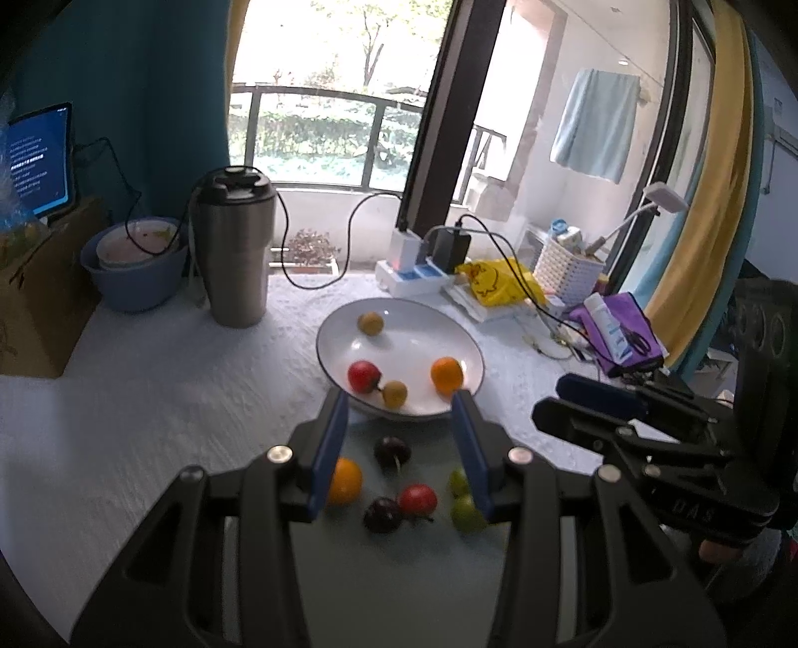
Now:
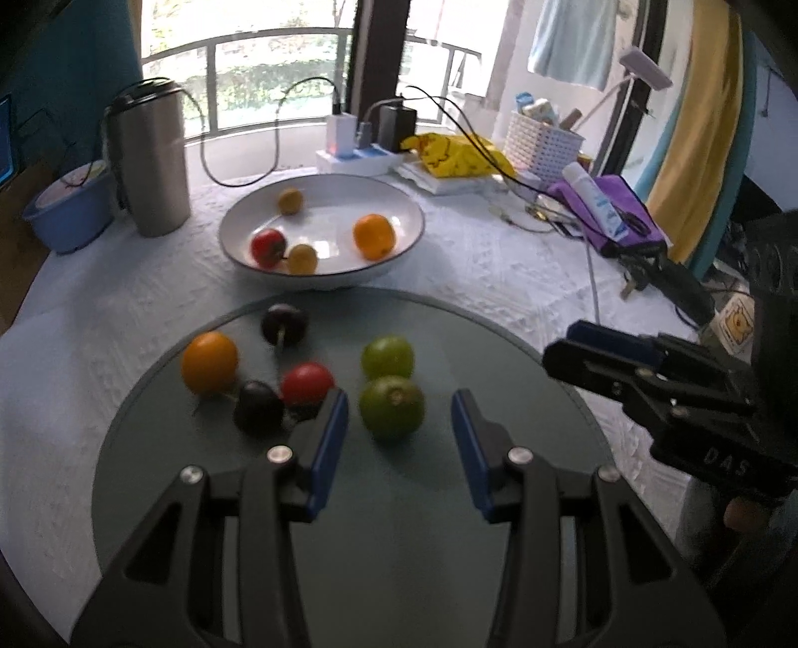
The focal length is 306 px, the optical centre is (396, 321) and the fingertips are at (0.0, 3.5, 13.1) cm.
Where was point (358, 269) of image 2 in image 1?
[445, 413]
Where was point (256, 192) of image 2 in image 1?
[340, 309]
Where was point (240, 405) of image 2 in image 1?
[373, 516]
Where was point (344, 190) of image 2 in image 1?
[417, 320]
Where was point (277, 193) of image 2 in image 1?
[361, 315]
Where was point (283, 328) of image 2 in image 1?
[396, 459]
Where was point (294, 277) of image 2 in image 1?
[392, 413]
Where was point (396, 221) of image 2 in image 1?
[464, 365]
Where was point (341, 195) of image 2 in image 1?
[414, 325]
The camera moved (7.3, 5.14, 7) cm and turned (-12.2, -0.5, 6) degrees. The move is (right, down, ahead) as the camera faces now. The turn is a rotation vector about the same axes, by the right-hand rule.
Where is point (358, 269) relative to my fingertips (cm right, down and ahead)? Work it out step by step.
Same point in image 1: (445, 413)
Lens distortion: small
Corrected for the turn = (445, 413) rotated by (12.2, 0.5, -6) degrees = (452, 340)
Shift in x = 452 - 358 = 94 px
Pixels from centre = 452 - 396 = 56 px
Depth = (focal length · move right - pixels from centre · move ahead) / shift = (306 · 7.3 - 56 · 7) / 94 = (2233.8 - 392) / 94 = 1841.8 / 94 = 19.6 cm
Right of the camera = (x - centre x) · depth / focal length = (358 - 396) · 19.6 / 306 = -2.4 cm
Down from the camera = (y - centre y) · depth / focal length = (269 - 321) · 19.6 / 306 = -3.3 cm
From the fingertips = (right, down, depth) - fingertips = (-2.4, -3.3, 19.6) - (0.0, 3.5, 13.1) = (-2.4, -6.8, 6.5) cm
Is that point where the fingertips would close? no
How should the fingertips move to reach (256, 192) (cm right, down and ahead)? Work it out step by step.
Same point in image 1: (340, 309)
Lens distortion: too large to triangulate
Depth ≈ 26.2 cm
Right of the camera ≈ -14.0 cm
Down from the camera ≈ -12.9 cm
From the fingertips = (right, down, depth) - fingertips = (-14.0, -12.9, 26.2) - (0.0, 3.5, 13.1) = (-14.0, -16.4, 13.1) cm
Is that point where the fingertips would close? no
